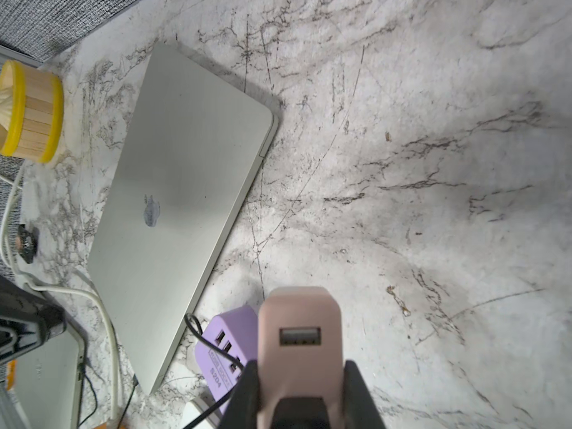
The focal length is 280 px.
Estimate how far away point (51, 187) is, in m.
0.524
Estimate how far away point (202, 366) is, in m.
0.220
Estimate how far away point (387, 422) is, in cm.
17.0
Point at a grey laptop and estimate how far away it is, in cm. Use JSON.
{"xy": [201, 131], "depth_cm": 26.2}
